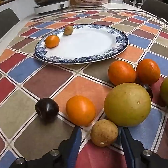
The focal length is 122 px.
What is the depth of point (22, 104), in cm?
15.5
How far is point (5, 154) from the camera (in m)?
0.107
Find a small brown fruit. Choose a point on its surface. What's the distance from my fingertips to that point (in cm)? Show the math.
Where the fingertips would meet: pixel (100, 131), depth ≈ 13.1 cm
Small brown fruit: pixel (104, 132), depth ≈ 11.1 cm
Forward = object depth − fingertip depth = 11.1 − 13.1 = -2.0 cm
Right of the fingertips ≈ 0.4 cm
Down from the fingertips ≈ -0.4 cm
Total distance = √(forward² + right² + down²) = √((-2.0)² + 0.4² + (-0.4)²) = 2.1 cm
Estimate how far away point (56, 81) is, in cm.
18.3
